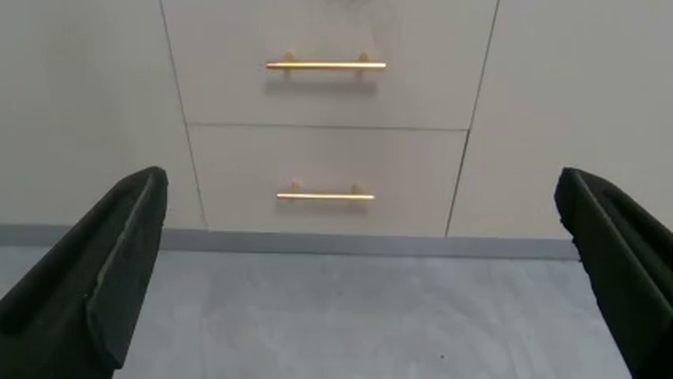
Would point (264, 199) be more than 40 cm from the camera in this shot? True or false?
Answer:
true
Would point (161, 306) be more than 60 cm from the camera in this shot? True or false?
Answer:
true
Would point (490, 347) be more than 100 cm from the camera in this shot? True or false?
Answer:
false
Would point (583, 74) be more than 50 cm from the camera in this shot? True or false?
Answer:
true
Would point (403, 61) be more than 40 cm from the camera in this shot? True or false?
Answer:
true
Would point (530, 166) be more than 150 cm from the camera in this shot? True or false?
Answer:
false
